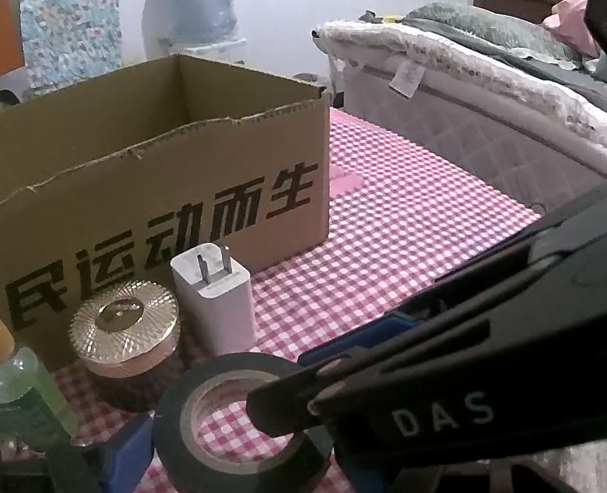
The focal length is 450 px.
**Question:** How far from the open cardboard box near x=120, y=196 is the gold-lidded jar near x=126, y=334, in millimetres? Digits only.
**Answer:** 67

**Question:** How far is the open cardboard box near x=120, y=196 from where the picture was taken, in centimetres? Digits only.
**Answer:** 20.3

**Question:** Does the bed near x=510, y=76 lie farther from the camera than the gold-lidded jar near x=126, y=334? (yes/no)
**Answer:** Yes.

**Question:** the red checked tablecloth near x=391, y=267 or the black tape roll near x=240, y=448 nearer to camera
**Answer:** black tape roll

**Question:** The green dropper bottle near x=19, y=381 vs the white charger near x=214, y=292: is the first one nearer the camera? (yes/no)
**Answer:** Yes.

